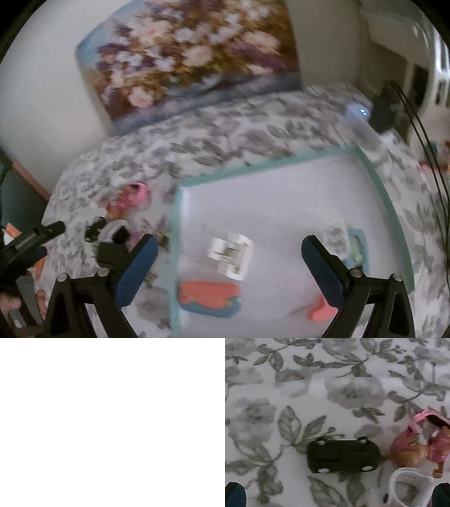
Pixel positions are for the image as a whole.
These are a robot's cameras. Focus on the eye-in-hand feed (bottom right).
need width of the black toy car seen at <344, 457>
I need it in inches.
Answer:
1.3in
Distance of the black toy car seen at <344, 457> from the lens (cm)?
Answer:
21.6cm
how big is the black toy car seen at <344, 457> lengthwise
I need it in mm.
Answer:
76mm
